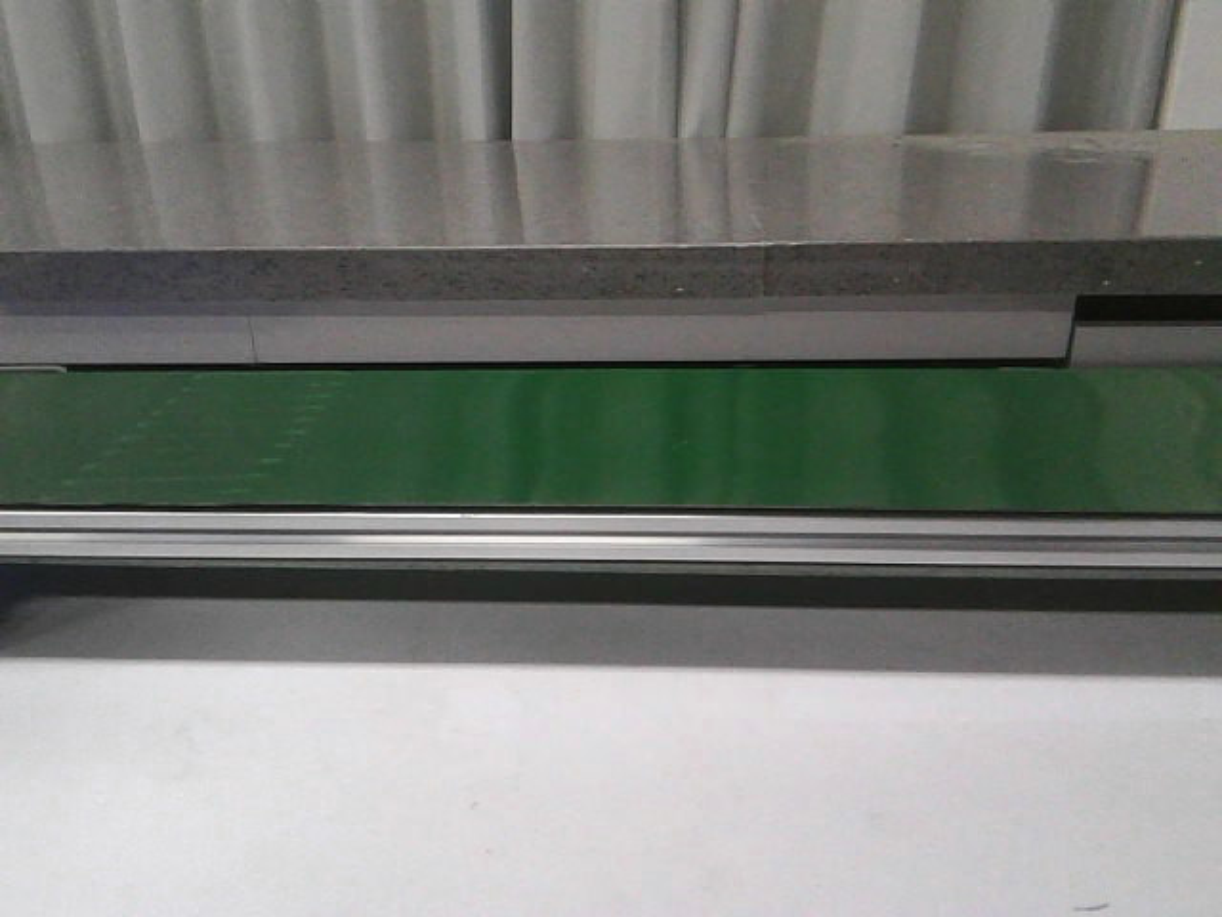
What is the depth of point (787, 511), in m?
0.353
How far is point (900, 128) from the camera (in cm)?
120.4
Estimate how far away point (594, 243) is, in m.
0.648
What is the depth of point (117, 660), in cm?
38.6
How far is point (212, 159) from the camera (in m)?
1.313
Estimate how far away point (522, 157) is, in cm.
123.8
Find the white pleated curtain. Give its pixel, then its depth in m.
(73, 71), 1.260 m
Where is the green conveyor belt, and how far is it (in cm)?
(814, 438), 40.5 cm
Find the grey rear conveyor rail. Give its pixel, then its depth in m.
(1152, 331), 0.669 m
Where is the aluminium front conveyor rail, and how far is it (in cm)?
(27, 535), 37.6 cm
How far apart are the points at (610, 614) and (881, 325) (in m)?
0.367
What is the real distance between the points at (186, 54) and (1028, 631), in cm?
128.9
